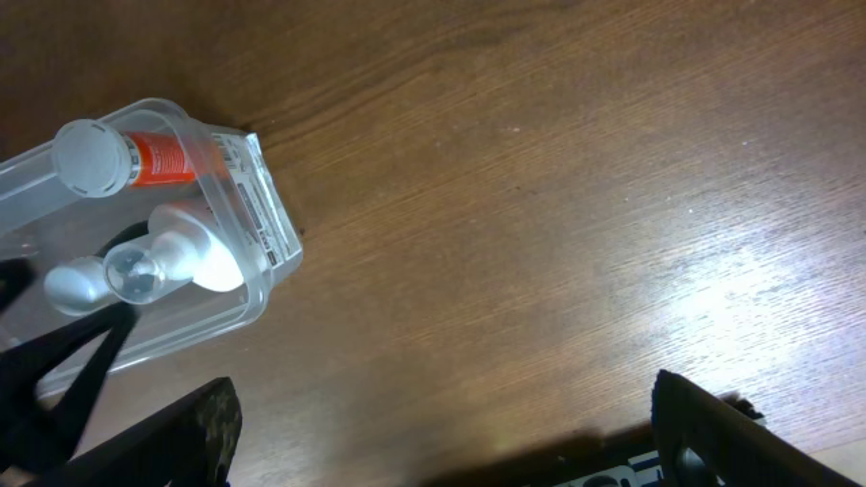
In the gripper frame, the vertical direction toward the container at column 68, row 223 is down.
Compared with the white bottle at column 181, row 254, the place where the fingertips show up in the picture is lower.
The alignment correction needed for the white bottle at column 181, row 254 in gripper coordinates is 13 centimetres left and 3 centimetres down.
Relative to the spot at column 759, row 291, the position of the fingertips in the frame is lower.
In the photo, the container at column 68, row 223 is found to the left of the gripper.
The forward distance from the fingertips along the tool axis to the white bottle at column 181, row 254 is 12 centimetres.
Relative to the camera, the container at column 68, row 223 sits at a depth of 36 centimetres.
